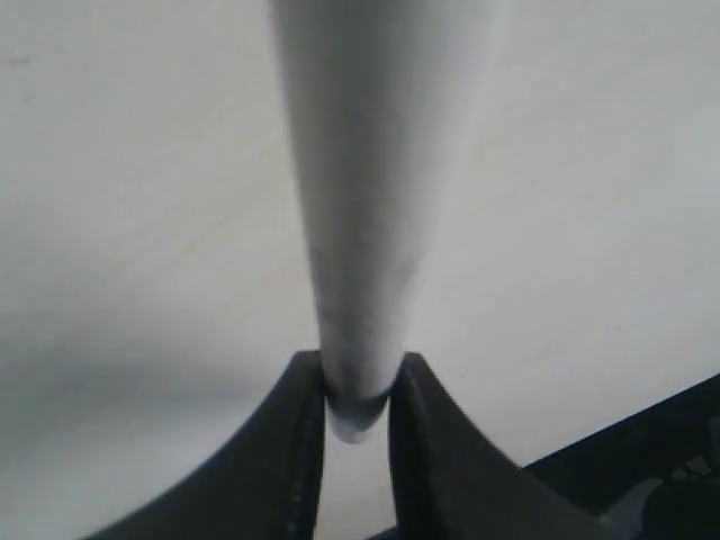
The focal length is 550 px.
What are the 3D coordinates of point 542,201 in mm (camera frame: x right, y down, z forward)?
(53, -12, 159)

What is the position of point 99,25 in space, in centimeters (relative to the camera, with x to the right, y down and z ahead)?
(-5.0, -4.3, 10.9)

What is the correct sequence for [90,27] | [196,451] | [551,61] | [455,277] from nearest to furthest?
[90,27]
[551,61]
[455,277]
[196,451]

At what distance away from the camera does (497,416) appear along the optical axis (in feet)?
0.737

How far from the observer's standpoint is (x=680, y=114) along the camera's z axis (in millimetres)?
149

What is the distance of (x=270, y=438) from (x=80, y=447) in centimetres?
13.3

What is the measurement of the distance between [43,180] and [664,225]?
173mm

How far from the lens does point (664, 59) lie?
0.138m

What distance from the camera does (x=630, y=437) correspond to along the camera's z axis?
262 mm

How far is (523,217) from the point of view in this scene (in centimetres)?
16.1

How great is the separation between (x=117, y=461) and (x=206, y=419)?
0.035 metres

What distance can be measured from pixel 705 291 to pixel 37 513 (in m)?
0.252

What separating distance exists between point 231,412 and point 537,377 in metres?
0.114

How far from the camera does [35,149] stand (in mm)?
121

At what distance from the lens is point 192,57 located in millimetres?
116

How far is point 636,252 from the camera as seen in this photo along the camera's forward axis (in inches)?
7.07

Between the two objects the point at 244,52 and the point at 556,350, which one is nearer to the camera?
the point at 244,52

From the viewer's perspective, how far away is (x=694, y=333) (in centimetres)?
21.6

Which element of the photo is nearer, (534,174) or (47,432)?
(534,174)

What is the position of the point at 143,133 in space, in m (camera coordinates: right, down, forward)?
(-0.047, -0.025, 0.123)

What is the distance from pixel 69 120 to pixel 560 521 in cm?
11.6

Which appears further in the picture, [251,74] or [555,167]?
[555,167]

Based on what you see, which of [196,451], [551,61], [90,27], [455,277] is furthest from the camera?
[196,451]
